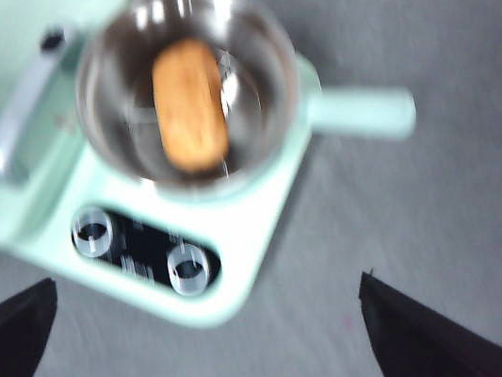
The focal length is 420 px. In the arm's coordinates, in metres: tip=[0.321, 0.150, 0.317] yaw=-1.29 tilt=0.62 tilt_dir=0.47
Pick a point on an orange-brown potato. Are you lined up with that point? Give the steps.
Orange-brown potato: pixel (189, 105)
Going straight down, the gripper lands at: (244, 293)
Gap right in the picture ≈ -0.032 m
Gap up in the picture ≈ 0.125 m
Picture right, in the arm's axes = (cos(yaw), sin(yaw)) = (cos(-1.29), sin(-1.29)) = (0.277, -0.961)
Picture up, in the arm's axes = (-sin(yaw), cos(yaw)) = (0.961, 0.277)
Move = gap right × picture right + gap up × picture up = -0.032 × (0.277, -0.961) + 0.125 × (0.961, 0.277) = (0.111, 0.065) m
New position = tip + move = (0.321, 0.150) + (0.111, 0.065) = (0.432, 0.215) m
Length of the move = √(0.111² + 0.065²) = 0.129 m
Lined up (within 0.02 m)? 0.129 ≥ 0.02, so no
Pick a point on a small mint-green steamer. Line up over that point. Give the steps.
Small mint-green steamer: pixel (229, 233)
Going straight down, the gripper lands at: (244, 293)
Gap right in the picture ≈ -0.012 m
Gap up in the picture ≈ 0.049 m
Picture right, in the arm's axes = (cos(yaw), sin(yaw)) = (cos(-1.29), sin(-1.29)) = (0.277, -0.961)
Picture up, in the arm's axes = (-sin(yaw), cos(yaw)) = (0.961, 0.277)
Move = gap right × picture right + gap up × picture up = -0.012 × (0.277, -0.961) + 0.049 × (0.961, 0.277) = (0.044, 0.025) m
New position = tip + move = (0.321, 0.150) + (0.044, 0.025) = (0.365, 0.175) m
Length of the move = √(0.044² + 0.025²) = 0.051 m
Lined up before the move (within 0.02 m)? 0.051 ≥ 0.02, so no
